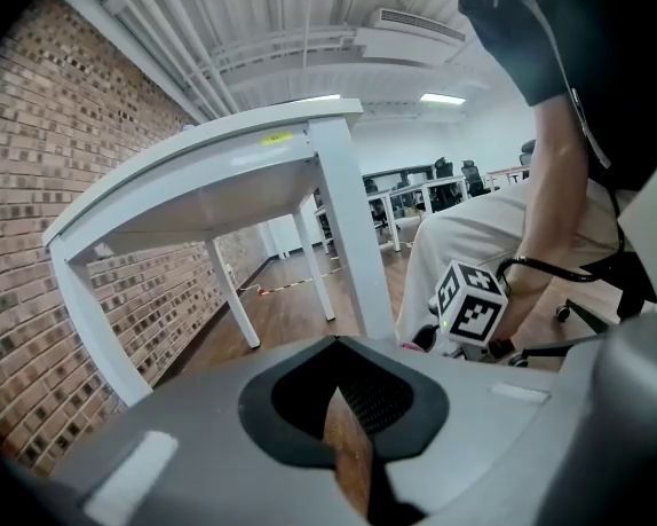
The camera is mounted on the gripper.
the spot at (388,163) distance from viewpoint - 3.42 meters
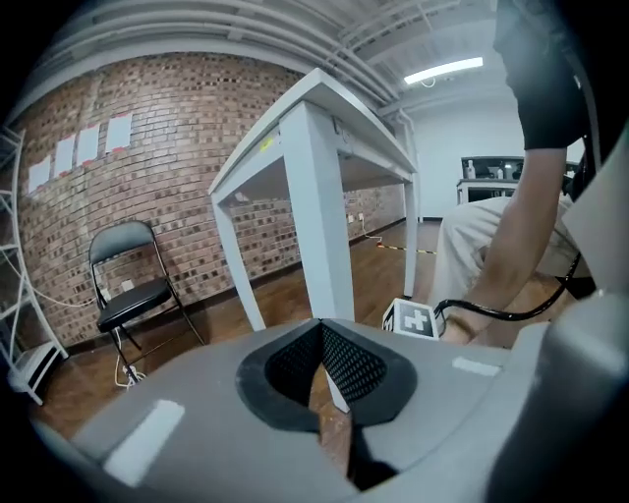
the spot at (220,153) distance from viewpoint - 0.94 meters
